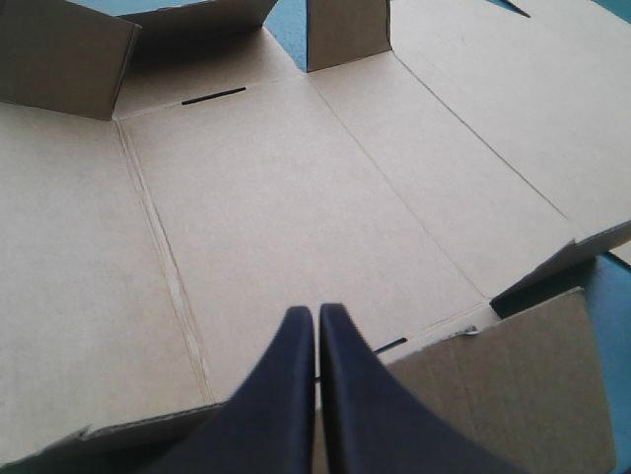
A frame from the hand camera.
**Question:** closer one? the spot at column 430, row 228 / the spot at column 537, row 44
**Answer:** spot at column 430, row 228

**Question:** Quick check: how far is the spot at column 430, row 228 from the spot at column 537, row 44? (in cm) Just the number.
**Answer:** 29.3

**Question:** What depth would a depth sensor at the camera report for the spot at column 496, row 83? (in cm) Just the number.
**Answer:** 46.7

